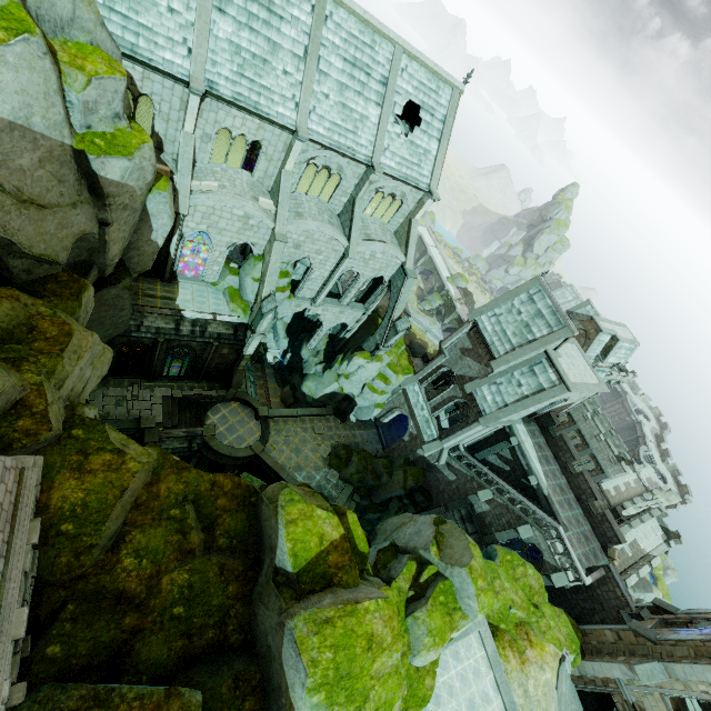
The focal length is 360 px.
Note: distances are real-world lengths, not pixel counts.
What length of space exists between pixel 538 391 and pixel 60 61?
1204 inches

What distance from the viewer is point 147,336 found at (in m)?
23.8

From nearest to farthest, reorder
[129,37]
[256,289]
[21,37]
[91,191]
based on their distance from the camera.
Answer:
[21,37] → [91,191] → [129,37] → [256,289]

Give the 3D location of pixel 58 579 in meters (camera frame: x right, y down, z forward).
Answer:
(-8.20, 6.18, 9.81)

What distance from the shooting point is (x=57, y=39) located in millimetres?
10688

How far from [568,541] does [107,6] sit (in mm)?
39472

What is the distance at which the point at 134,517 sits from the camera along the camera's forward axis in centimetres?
1149

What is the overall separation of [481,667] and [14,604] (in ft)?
64.8

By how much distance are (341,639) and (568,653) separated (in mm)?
20330

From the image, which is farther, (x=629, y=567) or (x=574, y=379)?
(x=629, y=567)

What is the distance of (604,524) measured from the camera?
27.7 meters

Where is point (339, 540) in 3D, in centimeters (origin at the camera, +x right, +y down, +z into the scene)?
(-56, 641, 1231)

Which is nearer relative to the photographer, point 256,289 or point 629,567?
point 256,289

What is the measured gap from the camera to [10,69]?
916 centimetres

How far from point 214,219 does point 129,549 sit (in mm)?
18381

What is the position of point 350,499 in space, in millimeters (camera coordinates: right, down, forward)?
(-470, 13519, 33406)

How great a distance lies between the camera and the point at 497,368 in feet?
91.6

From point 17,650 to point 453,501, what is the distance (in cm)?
2856

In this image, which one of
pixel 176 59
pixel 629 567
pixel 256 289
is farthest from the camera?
pixel 629 567

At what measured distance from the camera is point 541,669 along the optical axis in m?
19.4

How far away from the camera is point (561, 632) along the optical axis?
2208 cm

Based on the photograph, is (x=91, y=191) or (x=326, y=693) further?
(x=91, y=191)

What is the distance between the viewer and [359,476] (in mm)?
33281
